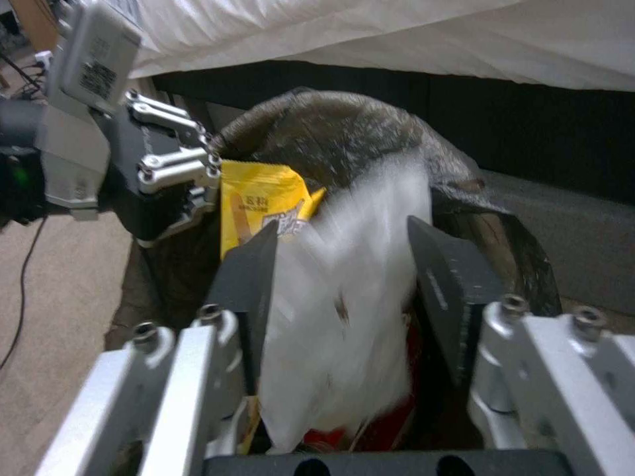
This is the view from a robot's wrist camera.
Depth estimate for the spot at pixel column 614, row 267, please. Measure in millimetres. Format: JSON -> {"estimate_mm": 482}
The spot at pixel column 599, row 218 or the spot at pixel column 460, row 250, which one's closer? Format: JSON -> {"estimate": "spot at pixel column 460, row 250"}
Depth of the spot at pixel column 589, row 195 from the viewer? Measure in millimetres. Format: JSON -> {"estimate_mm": 457}
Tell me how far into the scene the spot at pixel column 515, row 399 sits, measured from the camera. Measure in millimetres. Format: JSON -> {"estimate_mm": 76}
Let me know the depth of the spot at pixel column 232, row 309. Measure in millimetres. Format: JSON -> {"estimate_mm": 88}
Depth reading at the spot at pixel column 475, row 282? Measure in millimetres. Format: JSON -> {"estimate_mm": 91}
